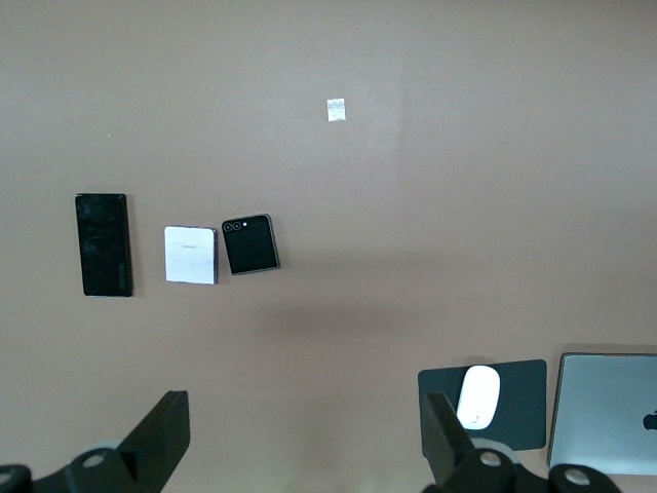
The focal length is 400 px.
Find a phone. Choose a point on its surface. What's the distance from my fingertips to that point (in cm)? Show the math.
Where the fingertips would meet: pixel (306, 401), depth ≈ 16.4 cm
Phone: pixel (101, 213), depth ≈ 58.6 cm
Ahead = object depth - fingertip depth = 58.6 - 16.4 = 42.2 cm
Right of the fingertips ≈ -33.2 cm
Down from the fingertips ≈ -11.8 cm
Total distance = sqrt(ahead^2 + right^2 + down^2) = sqrt(42.2^2 + (-33.2)^2 + (-11.8)^2) = 55.0 cm
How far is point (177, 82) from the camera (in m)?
0.557
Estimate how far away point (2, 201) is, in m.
0.595
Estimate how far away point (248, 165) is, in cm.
58.0
